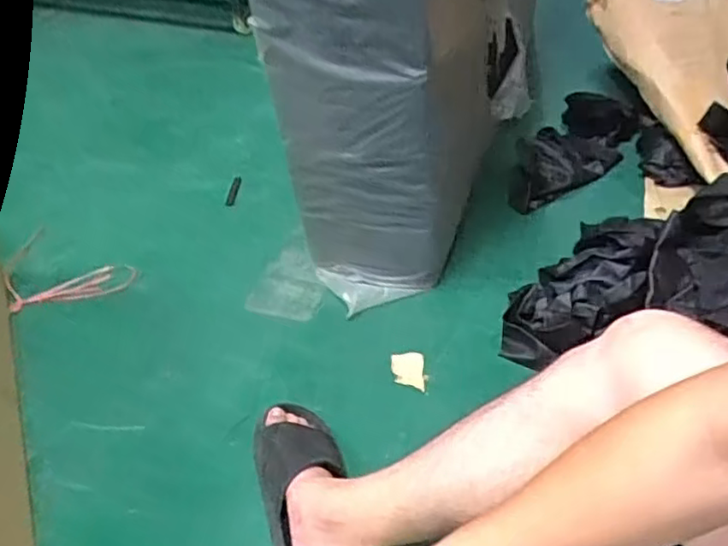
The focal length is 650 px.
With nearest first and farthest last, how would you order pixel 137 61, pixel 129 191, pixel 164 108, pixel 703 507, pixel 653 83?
pixel 703 507
pixel 653 83
pixel 129 191
pixel 164 108
pixel 137 61

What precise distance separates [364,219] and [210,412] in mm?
401

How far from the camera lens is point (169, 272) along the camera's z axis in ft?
4.02

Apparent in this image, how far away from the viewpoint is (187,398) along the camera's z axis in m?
1.10

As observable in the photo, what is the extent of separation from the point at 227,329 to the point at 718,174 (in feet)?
2.95

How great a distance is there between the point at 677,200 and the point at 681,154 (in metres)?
0.09

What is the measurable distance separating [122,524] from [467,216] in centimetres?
77.3

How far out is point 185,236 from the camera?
1258 mm

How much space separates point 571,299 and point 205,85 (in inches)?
43.50

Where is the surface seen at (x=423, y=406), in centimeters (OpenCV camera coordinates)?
(9.3, 20.8, 101.9)

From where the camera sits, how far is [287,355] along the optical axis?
3.706ft

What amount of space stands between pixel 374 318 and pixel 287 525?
0.43 m

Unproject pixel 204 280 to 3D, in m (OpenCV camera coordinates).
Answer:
(-0.289, 0.013, 1.219)

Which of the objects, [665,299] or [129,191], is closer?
[665,299]

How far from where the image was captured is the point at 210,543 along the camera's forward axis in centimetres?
87.9

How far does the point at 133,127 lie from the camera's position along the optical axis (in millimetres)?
1552

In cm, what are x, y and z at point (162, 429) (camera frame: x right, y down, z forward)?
(-31.6, 24.6, 105.9)

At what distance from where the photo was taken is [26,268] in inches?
52.67

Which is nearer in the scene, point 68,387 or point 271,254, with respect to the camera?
point 68,387

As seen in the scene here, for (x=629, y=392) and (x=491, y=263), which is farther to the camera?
(x=491, y=263)

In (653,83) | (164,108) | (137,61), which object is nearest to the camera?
(653,83)

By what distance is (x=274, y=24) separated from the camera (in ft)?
2.94

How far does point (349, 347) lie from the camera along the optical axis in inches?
43.98
